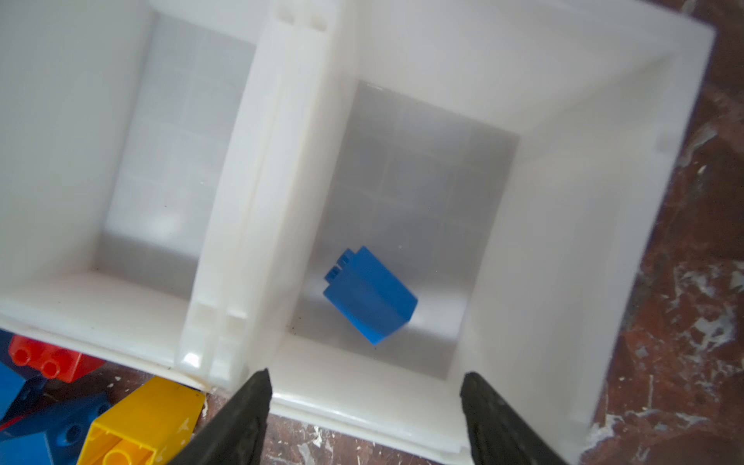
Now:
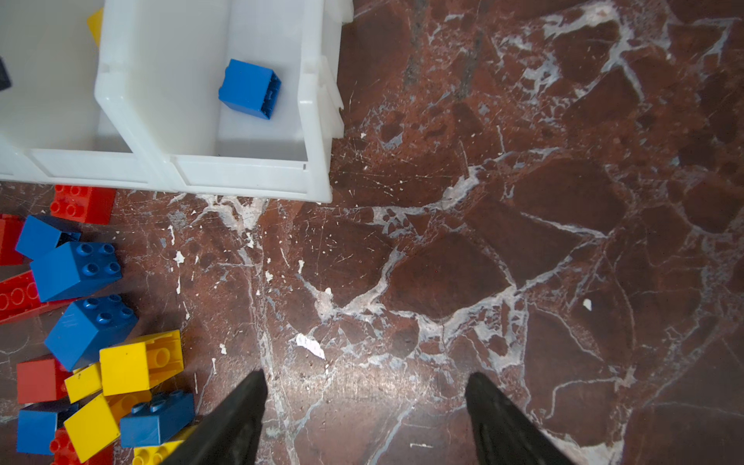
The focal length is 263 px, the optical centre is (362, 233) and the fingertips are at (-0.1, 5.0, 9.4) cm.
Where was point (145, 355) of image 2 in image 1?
out of view
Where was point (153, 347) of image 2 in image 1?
out of view
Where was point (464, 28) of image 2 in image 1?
[648, 244]
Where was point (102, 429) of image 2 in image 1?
out of view
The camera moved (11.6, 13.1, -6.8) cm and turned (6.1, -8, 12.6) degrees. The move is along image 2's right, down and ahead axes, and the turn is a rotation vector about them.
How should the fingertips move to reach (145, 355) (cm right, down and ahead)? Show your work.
Match in image 1: out of view, so can't triangulate
Estimated depth: about 19.0 cm
Right of the camera: about -15.8 cm
Down from the camera: about 8.3 cm
From the fingertips = (right, down, depth) - fingertips = (-15.8, 8.3, 19.0) - (-0.1, 5.0, 9.4) = (-15.7, 3.3, 9.6) cm
Is that point where the fingertips would close? no
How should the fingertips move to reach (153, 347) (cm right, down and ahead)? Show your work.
Match in image 1: out of view, so can't triangulate
Estimated depth: about 19.9 cm
Right of the camera: about -15.9 cm
Down from the camera: about 8.1 cm
From the fingertips = (right, down, depth) - fingertips = (-15.9, 8.1, 19.9) - (-0.1, 5.0, 9.4) = (-15.8, 3.1, 10.5) cm
Is that point where the fingertips would close? no
